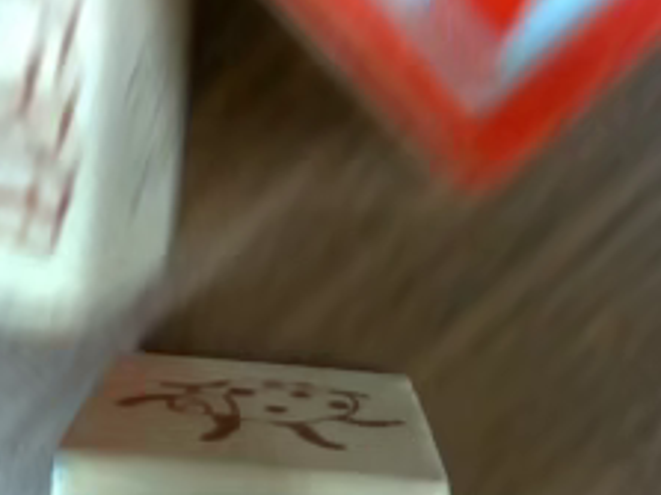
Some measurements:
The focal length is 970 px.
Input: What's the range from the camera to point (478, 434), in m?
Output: ~0.101 meters
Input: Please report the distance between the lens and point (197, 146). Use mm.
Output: ~97 millimeters
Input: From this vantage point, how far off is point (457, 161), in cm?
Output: ~6.7 centimeters
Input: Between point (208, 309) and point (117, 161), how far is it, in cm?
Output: ~3.3 centimeters
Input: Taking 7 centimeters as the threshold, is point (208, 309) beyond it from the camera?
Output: Yes
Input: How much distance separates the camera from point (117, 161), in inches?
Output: ~2.7 inches
